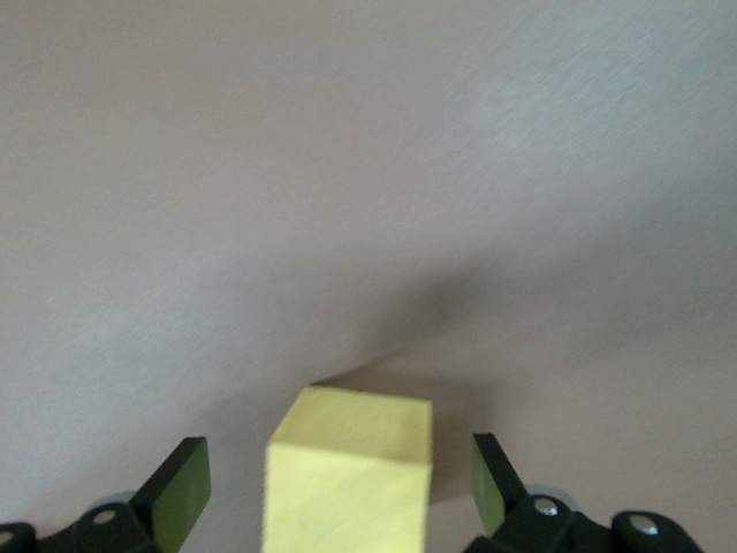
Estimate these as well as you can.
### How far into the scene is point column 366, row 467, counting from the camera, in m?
Point column 366, row 467 sits about 0.169m away.

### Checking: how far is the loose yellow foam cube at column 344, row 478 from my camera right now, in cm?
Looks like 17.0cm.

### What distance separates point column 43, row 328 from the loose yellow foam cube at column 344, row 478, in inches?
Around 7.5in.

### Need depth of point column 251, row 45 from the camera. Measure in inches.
That's 8.1in.

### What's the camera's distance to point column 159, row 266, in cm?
I'd estimate 22.8cm.

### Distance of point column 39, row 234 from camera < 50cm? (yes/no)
Yes.

